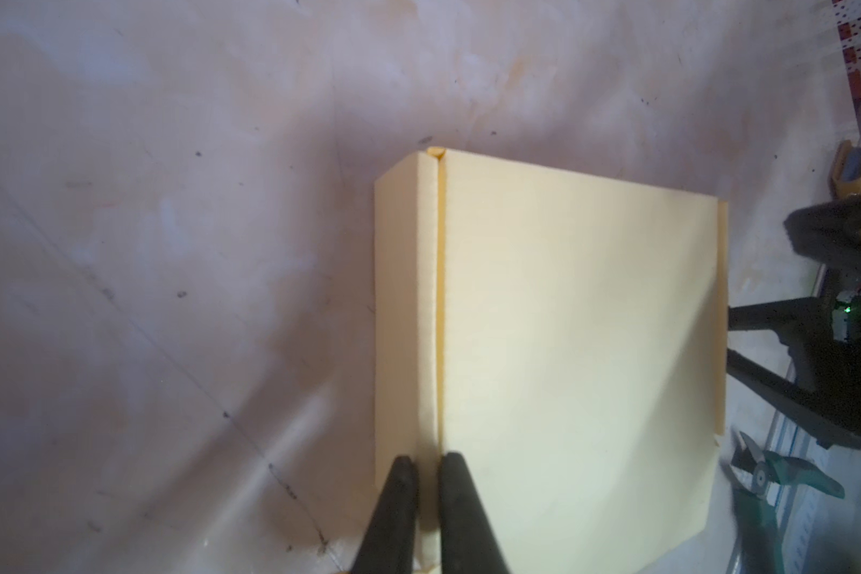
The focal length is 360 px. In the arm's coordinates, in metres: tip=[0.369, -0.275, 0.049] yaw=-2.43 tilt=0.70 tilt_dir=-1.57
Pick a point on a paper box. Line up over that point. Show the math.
Paper box: pixel (574, 314)
Going straight down, the gripper lands at: (387, 439)
Error right in the image ≈ 0.053 m
Error up in the image ≈ 0.039 m
Image right, in the arm's axes = (cos(yaw), sin(yaw)) = (cos(-2.43), sin(-2.43)) = (-0.757, -0.653)
Image up, in the arm's axes = (-sin(yaw), cos(yaw)) = (0.653, -0.757)
Move = error right × image right + error up × image up = 0.053 × (-0.757, -0.653) + 0.039 × (0.653, -0.757) = (-0.015, -0.064) m
Target = tip + move = (0.369, -0.275) + (-0.015, -0.064) = (0.354, -0.339) m
Length of the move = √((-0.015)² + (-0.064)²) = 0.066 m
Already lined up (within 0.02 m)? 0.066 ≥ 0.02, so no
